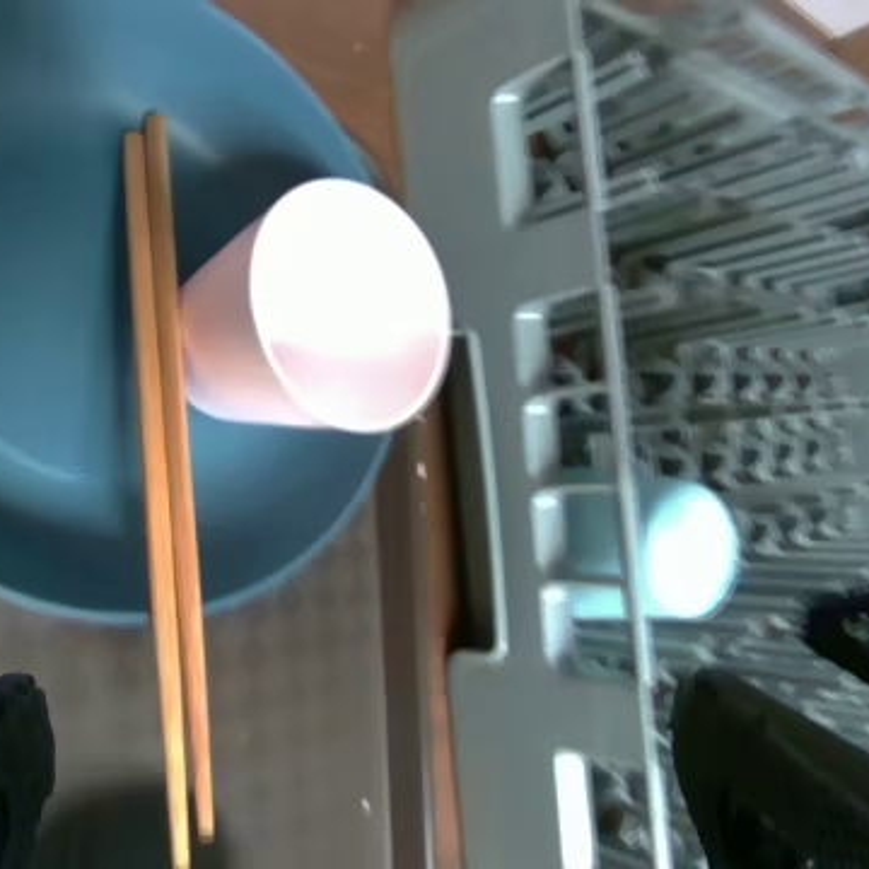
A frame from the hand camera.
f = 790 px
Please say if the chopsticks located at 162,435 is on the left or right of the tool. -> left
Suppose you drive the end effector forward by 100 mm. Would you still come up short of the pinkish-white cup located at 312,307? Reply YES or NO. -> YES
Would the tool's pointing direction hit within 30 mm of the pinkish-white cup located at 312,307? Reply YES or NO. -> YES
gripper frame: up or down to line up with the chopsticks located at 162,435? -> down
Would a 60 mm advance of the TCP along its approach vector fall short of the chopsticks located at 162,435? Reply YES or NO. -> YES
